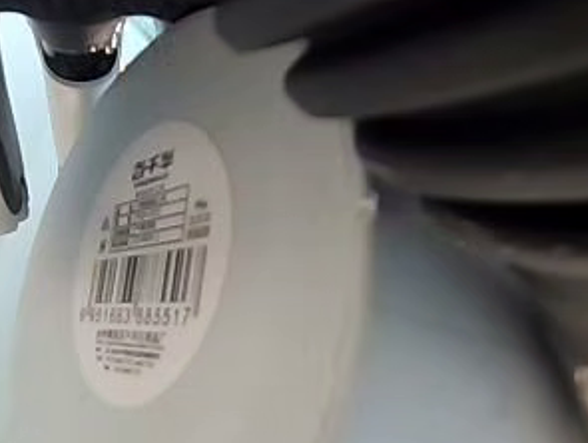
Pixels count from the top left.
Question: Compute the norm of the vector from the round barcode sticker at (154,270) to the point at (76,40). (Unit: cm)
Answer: 5.4

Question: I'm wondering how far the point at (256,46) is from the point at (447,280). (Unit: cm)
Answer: 3.5

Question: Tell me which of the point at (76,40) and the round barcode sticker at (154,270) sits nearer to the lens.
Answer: round barcode sticker at (154,270)

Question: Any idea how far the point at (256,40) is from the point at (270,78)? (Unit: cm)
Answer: 1.1

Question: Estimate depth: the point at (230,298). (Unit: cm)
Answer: 7.8

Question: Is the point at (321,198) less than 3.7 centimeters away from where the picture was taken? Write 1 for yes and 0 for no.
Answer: 0

